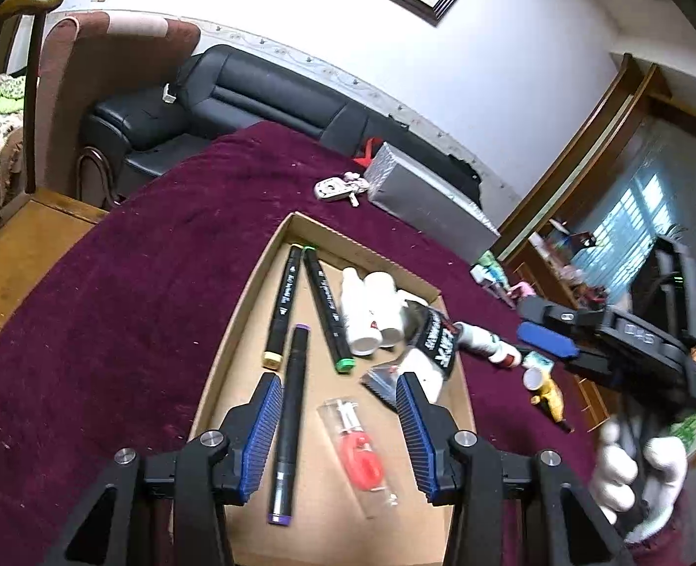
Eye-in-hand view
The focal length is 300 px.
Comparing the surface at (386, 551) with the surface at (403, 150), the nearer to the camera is the surface at (386, 551).
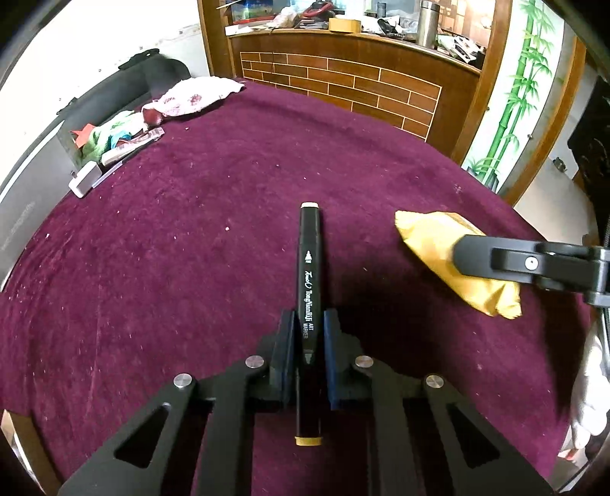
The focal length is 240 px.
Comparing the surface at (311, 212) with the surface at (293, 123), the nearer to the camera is the surface at (311, 212).
